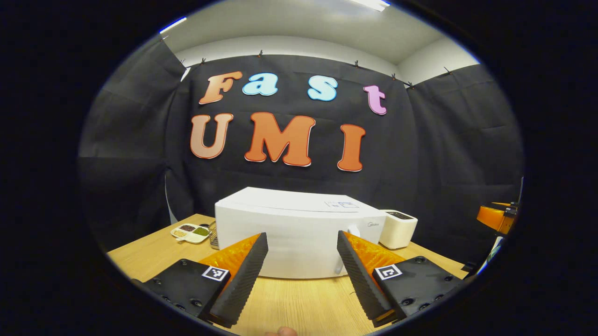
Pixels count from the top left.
**Where along the depth axis is pixel (x=256, y=241), counting from the camera, in centimeters?**
approximately 13.0 cm

**Looking at this photo, what's the depth of pixel (x=245, y=70), in centimeters?**
approximately 82.4 cm

**From the camera's point of view, is pixel (x=396, y=122) more than 200 cm away?**
nope

**Roughly how far is pixel (x=245, y=70) from pixel (x=355, y=140) in the actual scene, in centimeters?**
approximately 97.8 cm

**So how far away from us is pixel (x=403, y=152) in this picture, in centimeters?**
approximately 89.7 cm

**Estimate the camera's range to pixel (x=184, y=107). Answer in centimeters.**
approximately 81.3 cm

**What depth does the camera see pixel (x=355, y=140) at, in centimeters?**
approximately 86.1 cm

**Pixel (x=351, y=146) — depth, in centimeters?**
approximately 85.8 cm

